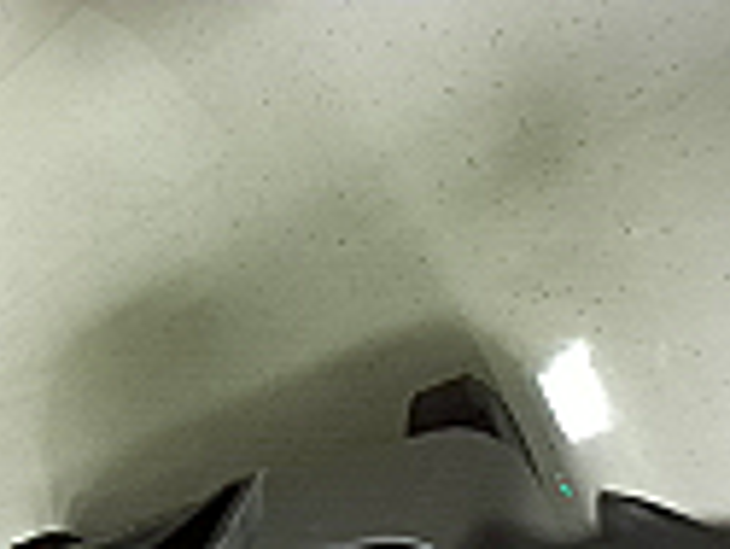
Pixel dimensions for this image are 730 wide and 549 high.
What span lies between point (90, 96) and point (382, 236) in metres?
0.44

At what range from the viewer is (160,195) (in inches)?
24.73

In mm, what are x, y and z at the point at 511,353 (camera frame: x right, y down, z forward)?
(135, 73, 492)

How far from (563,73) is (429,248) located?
198 mm

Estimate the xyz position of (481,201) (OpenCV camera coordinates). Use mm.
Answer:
(110, -69, 500)

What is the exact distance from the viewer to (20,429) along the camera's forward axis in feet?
2.38

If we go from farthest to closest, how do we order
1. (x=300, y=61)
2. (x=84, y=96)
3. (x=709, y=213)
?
1. (x=84, y=96)
2. (x=300, y=61)
3. (x=709, y=213)

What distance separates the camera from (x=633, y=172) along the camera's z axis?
0.46 m

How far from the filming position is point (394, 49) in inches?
20.73

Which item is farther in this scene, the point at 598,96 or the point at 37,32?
the point at 37,32

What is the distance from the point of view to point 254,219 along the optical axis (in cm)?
58.4

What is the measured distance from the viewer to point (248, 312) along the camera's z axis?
1.941 ft

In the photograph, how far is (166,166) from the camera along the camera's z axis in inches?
24.56

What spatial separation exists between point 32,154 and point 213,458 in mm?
477

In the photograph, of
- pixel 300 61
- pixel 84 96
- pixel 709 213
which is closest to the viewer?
pixel 709 213

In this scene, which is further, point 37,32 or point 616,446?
point 37,32

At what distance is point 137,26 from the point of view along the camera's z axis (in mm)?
636

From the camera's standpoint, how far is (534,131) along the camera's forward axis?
0.48m

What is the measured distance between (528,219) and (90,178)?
53.9cm

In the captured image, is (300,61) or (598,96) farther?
(300,61)

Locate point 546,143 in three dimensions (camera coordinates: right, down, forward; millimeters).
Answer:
(164, -120, 481)

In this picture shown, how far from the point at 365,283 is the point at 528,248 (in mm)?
163

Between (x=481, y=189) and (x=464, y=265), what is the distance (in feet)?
0.24
